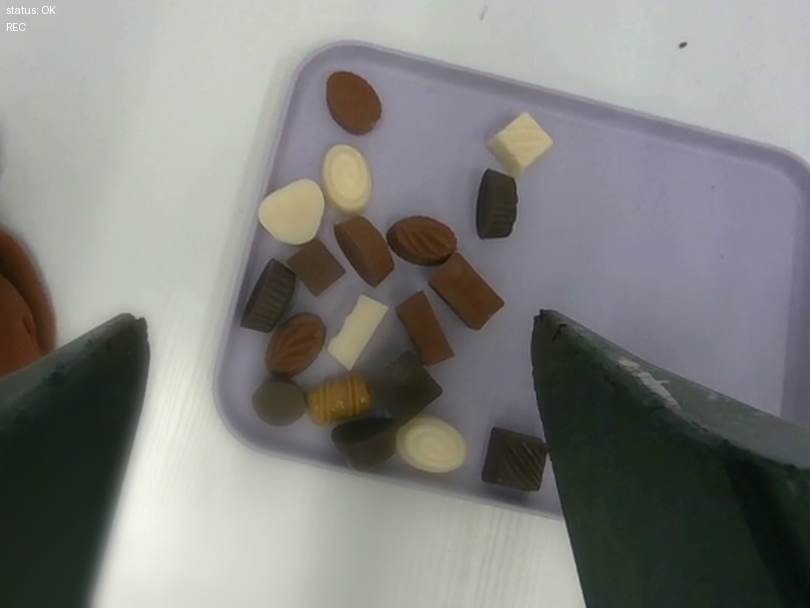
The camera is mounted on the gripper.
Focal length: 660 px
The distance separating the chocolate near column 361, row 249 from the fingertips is 0.18 m.
